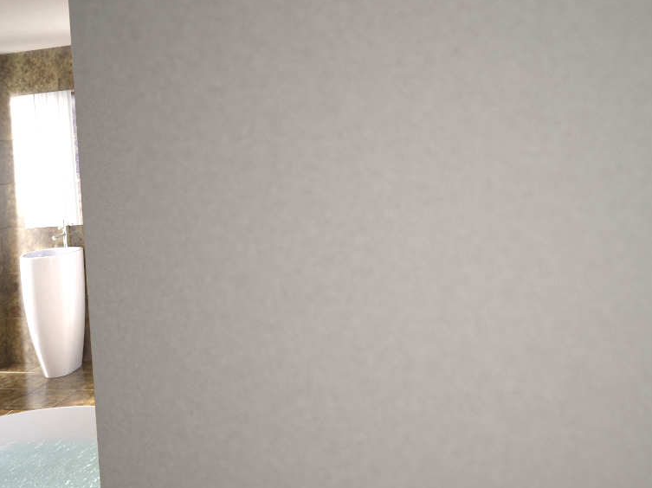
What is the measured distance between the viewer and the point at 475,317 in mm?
1454

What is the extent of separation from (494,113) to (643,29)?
297 millimetres

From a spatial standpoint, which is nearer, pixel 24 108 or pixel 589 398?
pixel 589 398

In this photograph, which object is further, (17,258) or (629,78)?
(17,258)

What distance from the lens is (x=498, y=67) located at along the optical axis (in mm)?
1353

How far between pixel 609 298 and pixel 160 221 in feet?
2.86

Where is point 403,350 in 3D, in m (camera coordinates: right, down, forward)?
(0.14, 0.19, 1.50)

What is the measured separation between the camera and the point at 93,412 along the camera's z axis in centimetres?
467

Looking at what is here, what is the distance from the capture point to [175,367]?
1641 millimetres

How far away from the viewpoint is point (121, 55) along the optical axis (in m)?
1.55

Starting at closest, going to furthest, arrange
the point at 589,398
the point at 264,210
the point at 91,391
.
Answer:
the point at 589,398 < the point at 264,210 < the point at 91,391

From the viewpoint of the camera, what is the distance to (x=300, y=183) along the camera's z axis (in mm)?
1497

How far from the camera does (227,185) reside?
1539 mm

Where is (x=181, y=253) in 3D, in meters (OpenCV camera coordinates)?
(-0.30, 0.02, 1.59)

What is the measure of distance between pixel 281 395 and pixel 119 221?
0.48 metres

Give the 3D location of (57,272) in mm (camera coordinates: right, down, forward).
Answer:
(-1983, 197, 5738)

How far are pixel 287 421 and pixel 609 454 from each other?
23.0 inches

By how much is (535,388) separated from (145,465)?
81cm

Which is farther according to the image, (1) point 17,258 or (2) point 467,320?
(1) point 17,258

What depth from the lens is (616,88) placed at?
1.31 metres

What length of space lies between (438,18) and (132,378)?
0.97m

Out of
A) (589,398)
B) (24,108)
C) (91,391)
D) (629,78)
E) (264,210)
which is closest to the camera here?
(629,78)

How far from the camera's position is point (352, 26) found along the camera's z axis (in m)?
1.41
